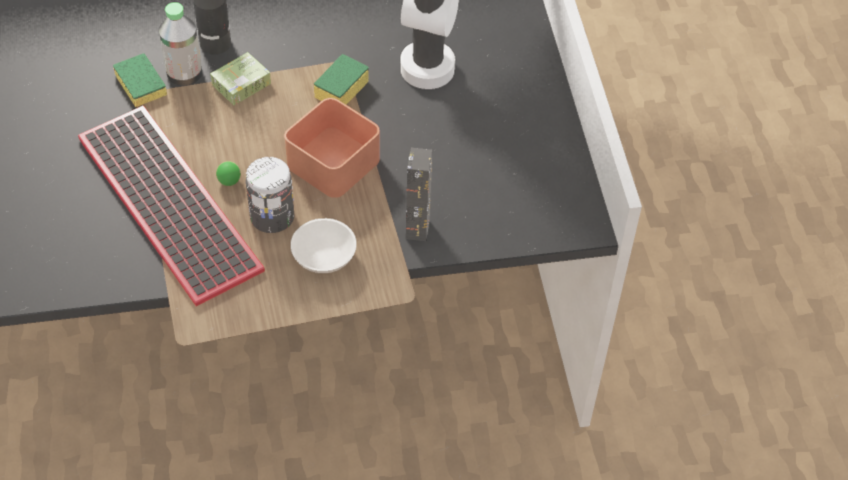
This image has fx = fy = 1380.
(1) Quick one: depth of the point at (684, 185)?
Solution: 3.23 m
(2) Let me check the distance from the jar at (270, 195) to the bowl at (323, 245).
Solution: 0.13 m
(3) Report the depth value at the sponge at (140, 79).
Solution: 2.53 m
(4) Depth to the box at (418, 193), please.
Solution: 2.25 m
